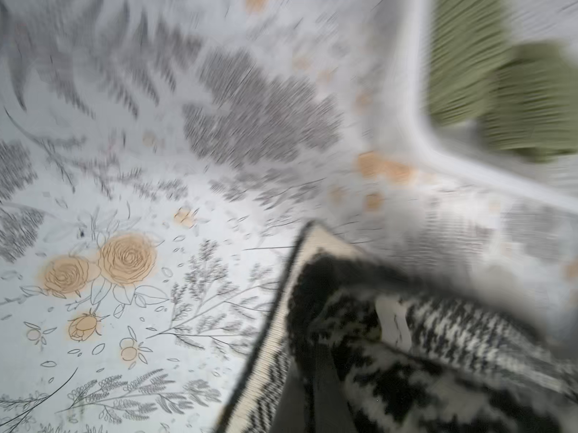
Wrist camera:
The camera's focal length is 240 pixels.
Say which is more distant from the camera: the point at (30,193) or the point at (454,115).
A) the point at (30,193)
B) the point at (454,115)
B
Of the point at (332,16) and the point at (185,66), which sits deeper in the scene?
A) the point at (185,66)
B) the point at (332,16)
B
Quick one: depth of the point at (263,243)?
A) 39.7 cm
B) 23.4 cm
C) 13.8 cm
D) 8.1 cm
B
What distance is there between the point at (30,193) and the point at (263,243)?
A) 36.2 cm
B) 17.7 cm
B
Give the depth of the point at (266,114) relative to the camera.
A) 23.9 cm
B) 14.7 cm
A
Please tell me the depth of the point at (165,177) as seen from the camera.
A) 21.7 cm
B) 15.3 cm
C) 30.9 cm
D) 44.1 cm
A
